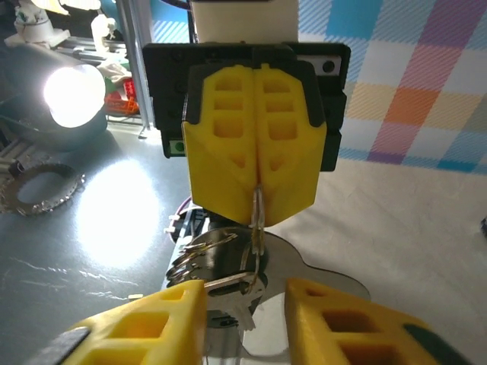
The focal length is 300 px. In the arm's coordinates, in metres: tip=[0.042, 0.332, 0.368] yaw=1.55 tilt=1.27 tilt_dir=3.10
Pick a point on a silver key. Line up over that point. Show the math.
Silver key: pixel (233, 303)
Where the gripper would land: below the picture
Offset right in the picture: about -0.003 m
Offset up in the picture: about 0.006 m
Picture right, in the arm's axes = (cos(yaw), sin(yaw)) = (cos(1.55), sin(1.55)) = (0.021, 1.000)
Picture up, in the arm's axes = (-sin(yaw), cos(yaw)) = (-1.000, 0.021)
Move = offset right * picture right + offset up * picture up = -0.003 * (0.021, 1.000) + 0.006 * (-1.000, 0.021) = (-0.006, -0.003) m
Goal = tip + move = (0.042, 0.332) + (-0.006, -0.003) = (0.036, 0.329) m
Distance to move = sqrt((-0.006)^2 + (-0.003)^2) = 0.007 m
Already lined up (within 0.02 m)? 0.007 < 0.02, so yes
